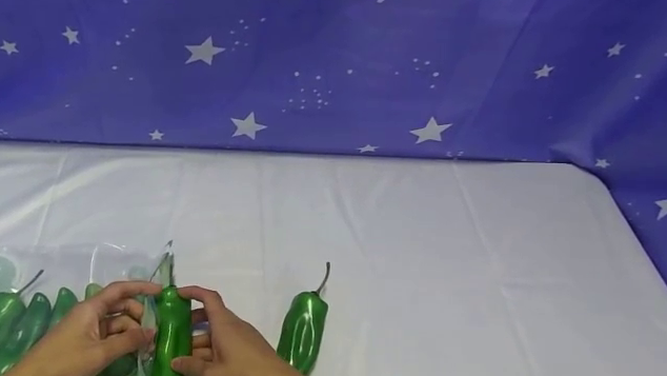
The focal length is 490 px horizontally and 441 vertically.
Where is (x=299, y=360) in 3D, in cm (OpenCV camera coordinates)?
(-3.1, 18.7, 46.8)

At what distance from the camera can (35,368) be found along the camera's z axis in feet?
1.09

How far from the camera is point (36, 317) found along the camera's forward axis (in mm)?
442

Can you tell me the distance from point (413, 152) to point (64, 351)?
54.3 cm

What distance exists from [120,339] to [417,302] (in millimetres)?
341

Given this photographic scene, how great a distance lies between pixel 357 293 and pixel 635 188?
0.42 m

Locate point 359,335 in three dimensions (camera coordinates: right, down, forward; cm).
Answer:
(2.8, 17.7, 53.6)

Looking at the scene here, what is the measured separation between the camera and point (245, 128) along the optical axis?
66.3 cm

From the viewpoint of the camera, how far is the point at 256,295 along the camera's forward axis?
547mm

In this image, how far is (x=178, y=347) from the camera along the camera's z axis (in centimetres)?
43.8

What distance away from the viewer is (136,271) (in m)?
0.52

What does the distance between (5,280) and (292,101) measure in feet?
1.37

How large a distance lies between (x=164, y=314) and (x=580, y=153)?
25.45 inches

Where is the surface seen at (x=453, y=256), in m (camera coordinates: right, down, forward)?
(0.146, 0.095, 0.644)

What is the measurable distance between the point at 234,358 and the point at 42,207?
0.37m

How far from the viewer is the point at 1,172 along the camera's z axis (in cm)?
59.6

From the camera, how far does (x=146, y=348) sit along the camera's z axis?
1.324 feet

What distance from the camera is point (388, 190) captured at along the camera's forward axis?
28.14 inches
